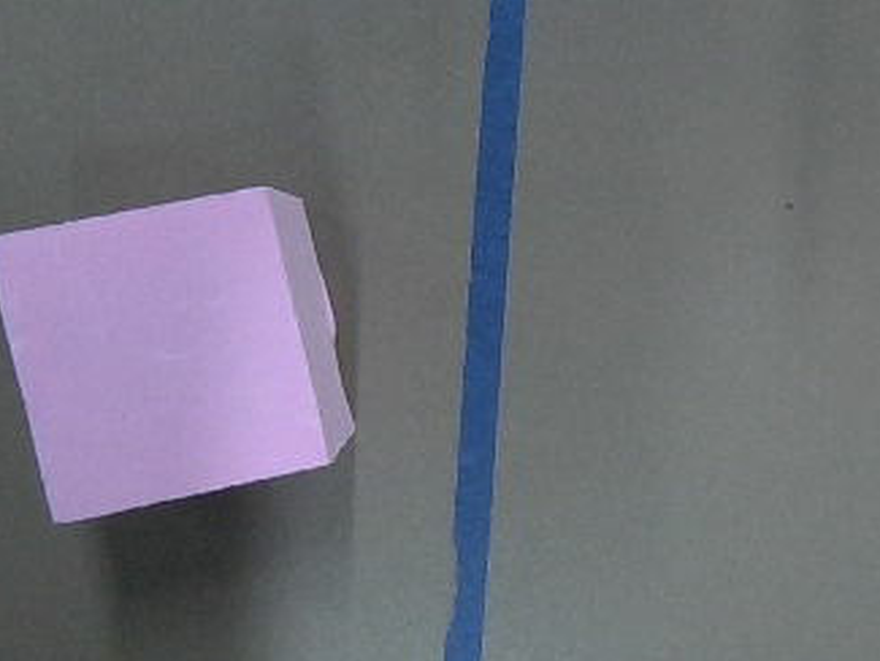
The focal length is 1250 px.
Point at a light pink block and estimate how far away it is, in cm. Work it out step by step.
Location: (171, 329)
Edges: (143, 209), (206, 492)
Apparent size = √((206 − 143)² + (492 − 209)²) = 290 px
Physical size ≈ 5.9 cm
Distance = focal length × physical size / apparent size = 1250 × 5.9 / 290 = 25.4 cm
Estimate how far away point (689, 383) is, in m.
0.331
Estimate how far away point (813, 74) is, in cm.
33.1
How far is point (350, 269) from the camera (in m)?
0.320
